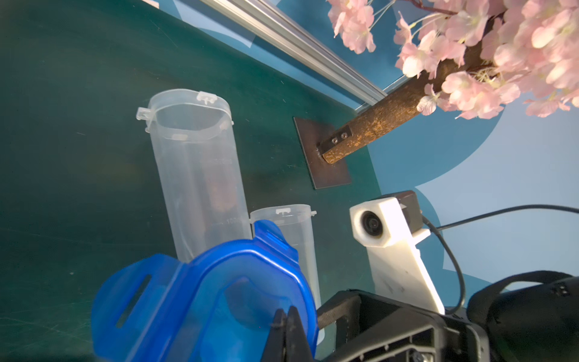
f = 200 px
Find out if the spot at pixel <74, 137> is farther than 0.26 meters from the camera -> no
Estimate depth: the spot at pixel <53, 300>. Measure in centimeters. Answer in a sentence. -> Along the camera's viewing axis, the spot at pixel <53, 300> is 14.5 centimeters out.
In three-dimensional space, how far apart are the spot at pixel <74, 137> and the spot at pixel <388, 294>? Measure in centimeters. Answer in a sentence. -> The direct distance between the spot at pixel <74, 137> and the spot at pixel <388, 294> works out to 28.9 centimeters.
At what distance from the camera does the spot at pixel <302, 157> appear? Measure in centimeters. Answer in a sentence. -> The range from the camera to the spot at pixel <302, 157> is 36.5 centimeters.
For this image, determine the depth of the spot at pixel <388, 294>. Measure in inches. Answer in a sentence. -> Along the camera's viewing axis, the spot at pixel <388, 294> is 6.2 inches out.
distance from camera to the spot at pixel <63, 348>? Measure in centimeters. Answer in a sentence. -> Along the camera's viewing axis, the spot at pixel <63, 348> is 14.2 centimeters out.
